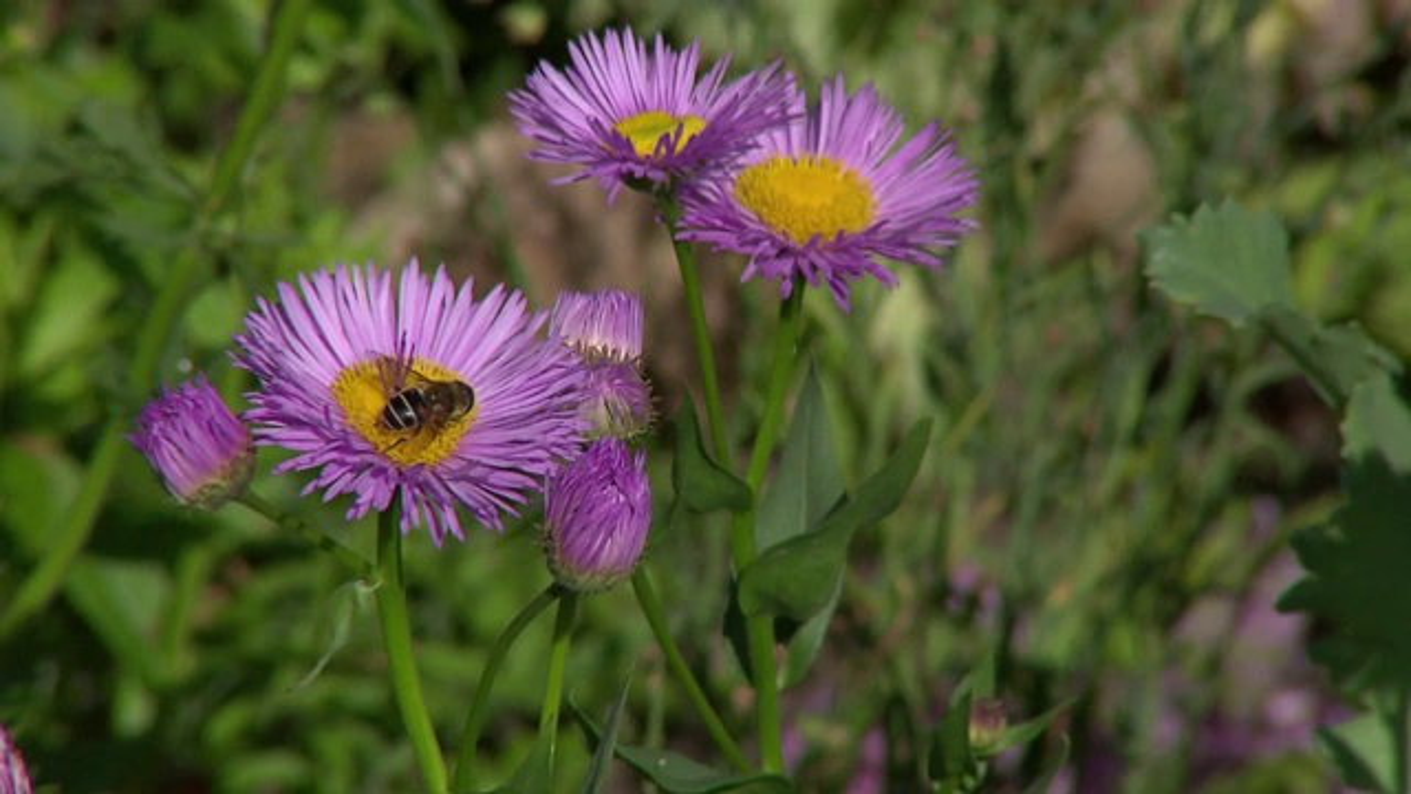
The real width of the lance-shaped leaf at [803, 510] is roughly 1.0 centimeters.
Tip to tip, the purple daisy flower at [413, 393] measures about 4.3 centimeters.
For the yellow pollen disc at [375, 400], the width is 1.7 centimeters.
The depth of the yellow pollen disc at [375, 400] is 34.9 centimeters.
